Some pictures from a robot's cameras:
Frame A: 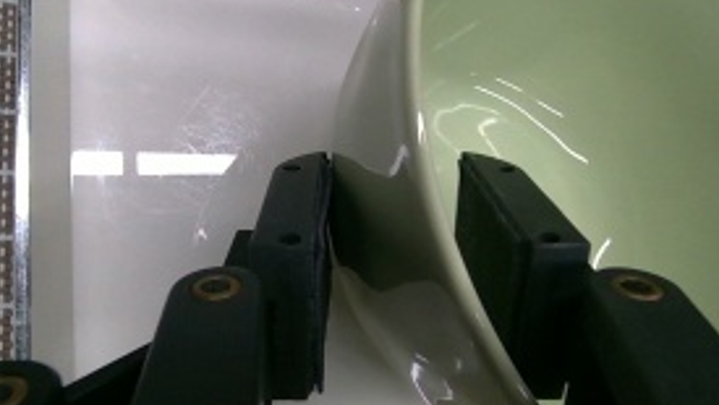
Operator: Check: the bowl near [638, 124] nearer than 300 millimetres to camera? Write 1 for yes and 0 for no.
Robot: 1
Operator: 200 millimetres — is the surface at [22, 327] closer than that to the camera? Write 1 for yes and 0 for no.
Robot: 1
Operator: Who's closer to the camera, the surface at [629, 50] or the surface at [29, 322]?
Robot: The surface at [29, 322].
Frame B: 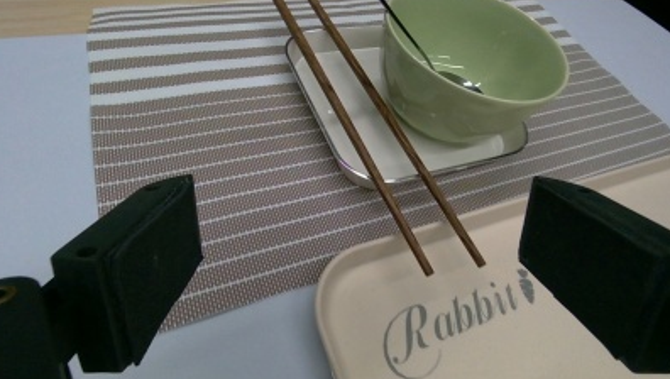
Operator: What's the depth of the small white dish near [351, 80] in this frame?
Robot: 285 millimetres.
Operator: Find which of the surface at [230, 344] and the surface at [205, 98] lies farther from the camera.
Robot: The surface at [205, 98].
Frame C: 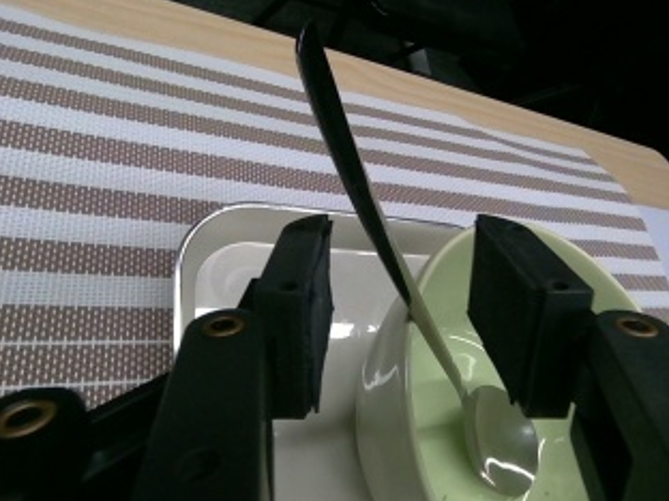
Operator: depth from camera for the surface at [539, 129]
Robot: 362 millimetres.
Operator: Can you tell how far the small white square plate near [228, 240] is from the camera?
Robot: 179 millimetres.
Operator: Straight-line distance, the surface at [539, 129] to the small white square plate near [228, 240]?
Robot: 290 millimetres.
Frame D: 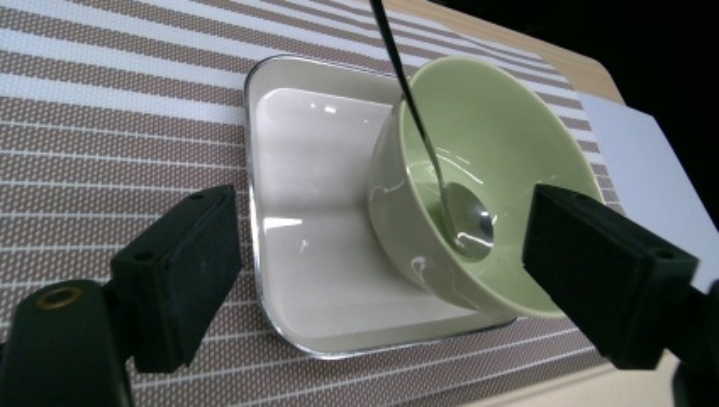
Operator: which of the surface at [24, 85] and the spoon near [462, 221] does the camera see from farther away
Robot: The spoon near [462, 221].
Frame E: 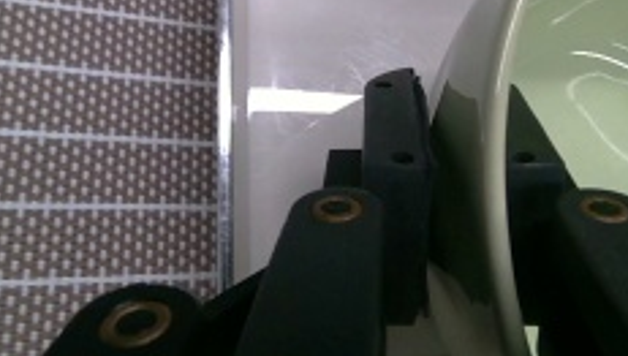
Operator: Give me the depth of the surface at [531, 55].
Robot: 140 millimetres.
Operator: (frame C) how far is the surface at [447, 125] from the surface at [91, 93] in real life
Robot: 201 millimetres.
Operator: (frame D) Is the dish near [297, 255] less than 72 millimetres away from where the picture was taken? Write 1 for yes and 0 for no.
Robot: 0
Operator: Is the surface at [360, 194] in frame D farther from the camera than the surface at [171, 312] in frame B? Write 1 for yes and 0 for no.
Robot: 1
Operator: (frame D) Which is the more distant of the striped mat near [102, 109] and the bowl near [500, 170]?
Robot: The bowl.
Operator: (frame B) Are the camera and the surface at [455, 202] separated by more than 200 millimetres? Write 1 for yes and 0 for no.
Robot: 1
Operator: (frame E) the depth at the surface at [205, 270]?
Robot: 115 millimetres.
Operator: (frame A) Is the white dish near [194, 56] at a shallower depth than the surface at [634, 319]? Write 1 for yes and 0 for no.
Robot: 0
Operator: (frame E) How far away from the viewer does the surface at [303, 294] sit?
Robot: 60 millimetres.
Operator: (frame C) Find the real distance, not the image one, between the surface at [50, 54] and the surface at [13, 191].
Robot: 68 millimetres.
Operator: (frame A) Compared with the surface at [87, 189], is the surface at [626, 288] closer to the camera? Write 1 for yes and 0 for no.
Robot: 1
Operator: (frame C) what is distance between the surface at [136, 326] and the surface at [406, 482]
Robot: 99 millimetres.
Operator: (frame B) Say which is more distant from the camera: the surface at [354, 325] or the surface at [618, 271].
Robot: The surface at [354, 325].
